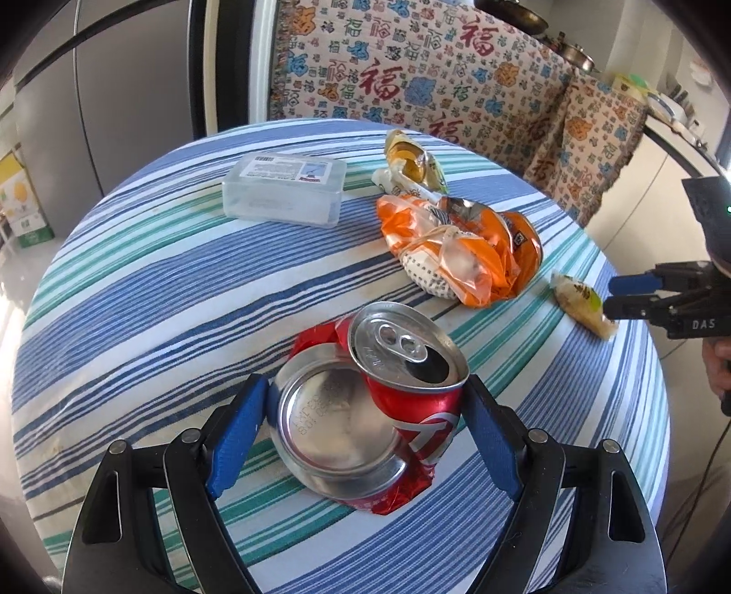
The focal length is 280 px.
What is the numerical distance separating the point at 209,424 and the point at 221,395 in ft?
0.156

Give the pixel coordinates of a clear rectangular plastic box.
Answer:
(286, 190)

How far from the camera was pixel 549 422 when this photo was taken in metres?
0.141

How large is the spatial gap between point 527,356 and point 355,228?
15.6 cm

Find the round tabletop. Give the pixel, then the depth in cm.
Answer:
(151, 274), 15.0 cm

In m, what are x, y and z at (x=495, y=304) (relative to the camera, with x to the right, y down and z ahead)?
(0.098, 0.000, 0.192)

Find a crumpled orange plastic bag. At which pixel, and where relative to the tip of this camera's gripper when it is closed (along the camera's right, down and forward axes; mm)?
[457, 251], offset (55, -65, 24)

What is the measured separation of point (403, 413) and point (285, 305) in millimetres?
95

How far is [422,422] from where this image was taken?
92 mm

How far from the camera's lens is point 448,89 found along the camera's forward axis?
0.640 m

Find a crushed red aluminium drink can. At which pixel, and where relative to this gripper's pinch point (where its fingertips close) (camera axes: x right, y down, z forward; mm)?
[370, 407], offset (3, 2, -33)

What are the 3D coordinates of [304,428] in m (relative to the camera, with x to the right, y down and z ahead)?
(-0.021, 0.045, 0.094)

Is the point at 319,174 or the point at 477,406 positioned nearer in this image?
the point at 477,406

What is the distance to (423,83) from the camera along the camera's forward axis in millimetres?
627

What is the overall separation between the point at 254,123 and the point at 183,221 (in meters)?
0.659

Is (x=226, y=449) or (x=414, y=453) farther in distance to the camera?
(x=414, y=453)

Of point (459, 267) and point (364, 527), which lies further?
point (459, 267)

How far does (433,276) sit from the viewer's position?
16.5cm

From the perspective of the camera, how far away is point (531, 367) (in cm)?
16.4

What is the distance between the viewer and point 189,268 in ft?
0.524

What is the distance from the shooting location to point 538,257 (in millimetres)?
170
